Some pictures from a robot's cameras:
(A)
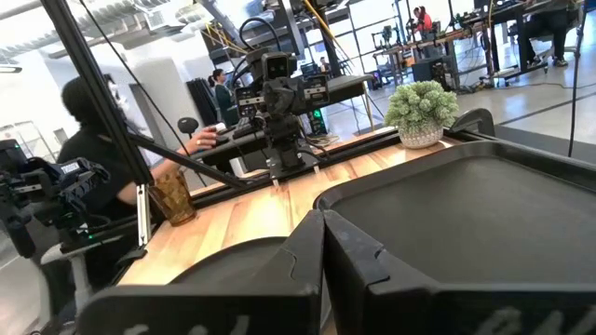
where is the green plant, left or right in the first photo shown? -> right
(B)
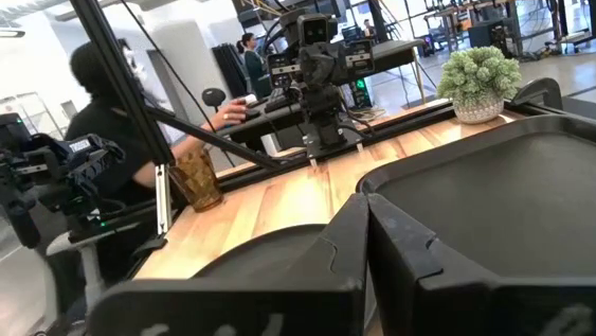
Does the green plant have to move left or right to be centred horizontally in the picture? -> left
